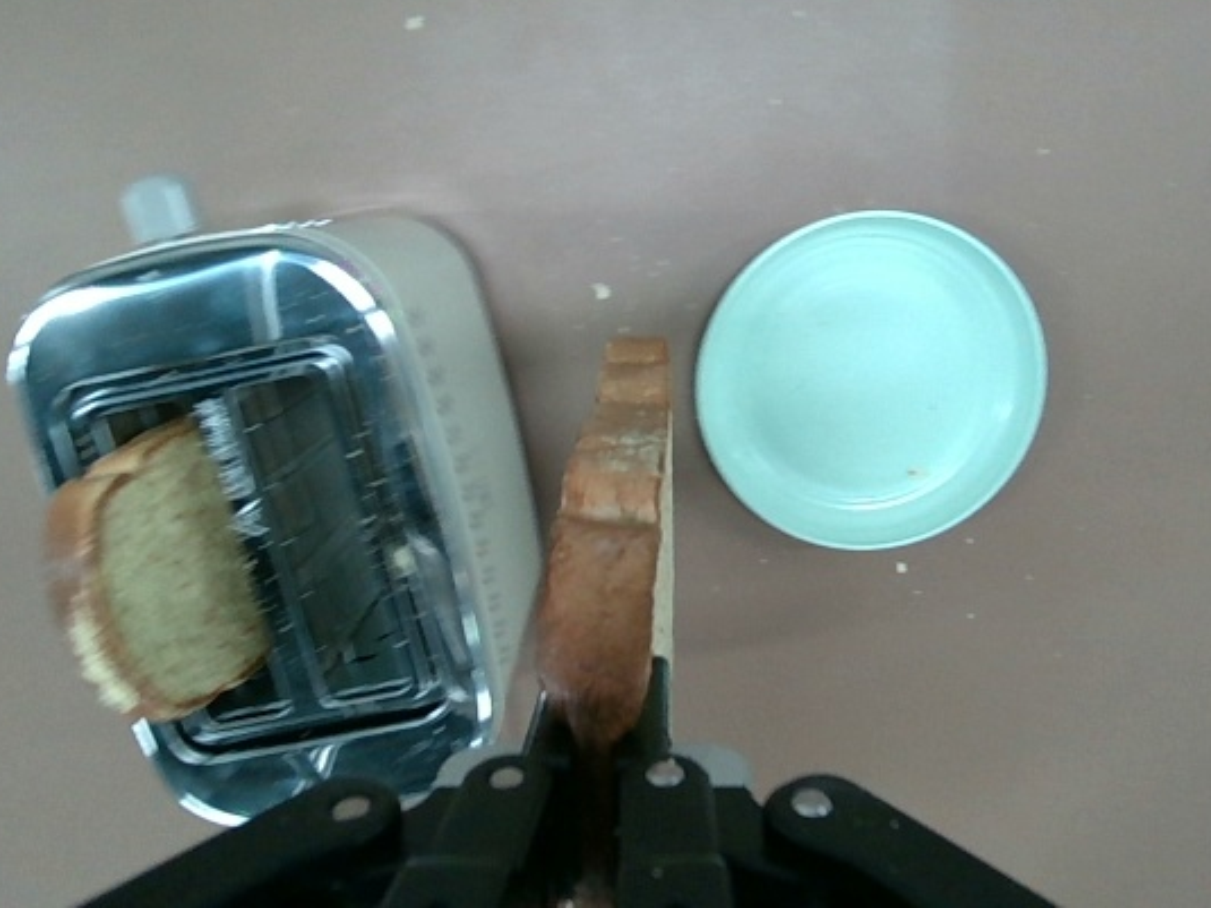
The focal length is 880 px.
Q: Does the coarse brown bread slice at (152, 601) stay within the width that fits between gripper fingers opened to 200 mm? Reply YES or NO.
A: YES.
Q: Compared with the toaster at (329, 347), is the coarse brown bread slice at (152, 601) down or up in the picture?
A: Down.
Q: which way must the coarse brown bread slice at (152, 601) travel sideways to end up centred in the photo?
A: Right.
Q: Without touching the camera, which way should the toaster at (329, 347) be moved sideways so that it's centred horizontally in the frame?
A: Right.
